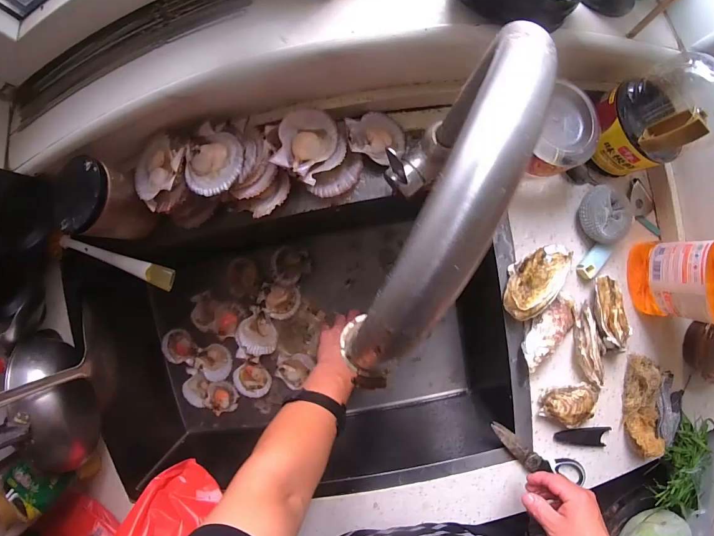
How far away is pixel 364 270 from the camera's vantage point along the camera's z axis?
67.9 cm

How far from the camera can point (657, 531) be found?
0.383m

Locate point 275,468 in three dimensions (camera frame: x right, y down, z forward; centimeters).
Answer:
(-7.4, 17.1, 29.4)

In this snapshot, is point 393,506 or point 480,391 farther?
point 480,391

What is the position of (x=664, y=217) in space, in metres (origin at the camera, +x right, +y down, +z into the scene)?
(0.436, -0.088, 0.415)

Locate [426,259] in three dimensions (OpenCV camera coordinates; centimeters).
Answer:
(2.1, -0.3, 11.7)

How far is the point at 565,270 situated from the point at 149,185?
0.478 metres

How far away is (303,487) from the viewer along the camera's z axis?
0.312 m

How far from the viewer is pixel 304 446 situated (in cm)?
34.7

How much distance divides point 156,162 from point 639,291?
62.6 cm

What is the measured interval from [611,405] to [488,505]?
23.3cm

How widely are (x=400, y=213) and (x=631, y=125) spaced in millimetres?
435

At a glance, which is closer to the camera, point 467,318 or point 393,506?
point 393,506

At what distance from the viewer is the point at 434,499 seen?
0.443 m

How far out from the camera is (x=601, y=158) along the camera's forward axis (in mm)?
396

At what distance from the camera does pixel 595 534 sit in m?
0.267

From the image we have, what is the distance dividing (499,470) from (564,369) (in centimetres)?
16.6

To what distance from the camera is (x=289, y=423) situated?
360 millimetres

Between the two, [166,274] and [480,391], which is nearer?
[166,274]

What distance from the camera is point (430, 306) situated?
126mm

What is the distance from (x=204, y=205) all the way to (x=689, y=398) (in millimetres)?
776
